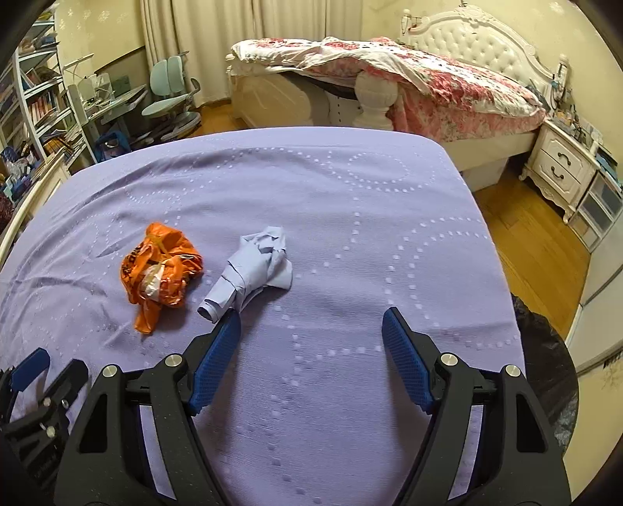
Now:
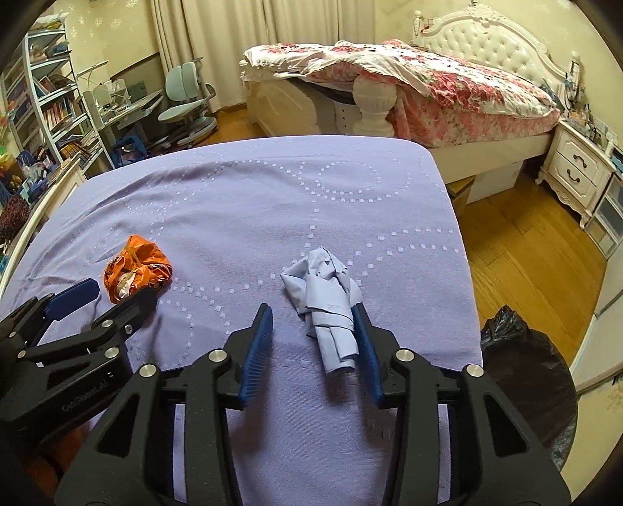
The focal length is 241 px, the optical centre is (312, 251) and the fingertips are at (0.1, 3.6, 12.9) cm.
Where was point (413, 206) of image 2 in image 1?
[444, 197]
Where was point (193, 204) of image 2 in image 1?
[213, 192]
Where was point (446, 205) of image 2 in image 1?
[469, 197]
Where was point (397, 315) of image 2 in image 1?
[454, 296]
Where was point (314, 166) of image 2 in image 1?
[342, 155]
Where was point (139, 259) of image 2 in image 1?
[166, 249]
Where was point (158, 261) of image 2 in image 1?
[187, 251]
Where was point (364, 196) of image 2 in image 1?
[398, 186]
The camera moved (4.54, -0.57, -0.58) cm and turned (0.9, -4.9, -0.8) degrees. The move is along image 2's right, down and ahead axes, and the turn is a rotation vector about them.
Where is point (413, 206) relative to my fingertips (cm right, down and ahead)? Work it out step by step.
Match in image 1: (444, 197)
Lens distortion: too large to triangulate
Estimated depth: about 17.0 cm
Right of the camera: about 7.7 cm
Down from the camera: about -3.4 cm
Offset = (right, down, depth) - fingertips = (7.7, -3.4, 17.0) - (0.1, 3.6, 12.9) = (7.6, -7.0, 4.1) cm
Between the fingers? no
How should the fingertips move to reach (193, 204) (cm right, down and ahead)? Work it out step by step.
Match in image 1: (213, 192)
Lens distortion: too large to triangulate
Estimated depth: about 20.9 cm
Right of the camera: about -11.5 cm
Down from the camera: about -4.5 cm
Offset = (right, down, depth) - fingertips = (-11.5, -4.5, 20.9) - (0.1, 3.6, 12.9) = (-11.6, -8.1, 8.0) cm
Between the fingers? no
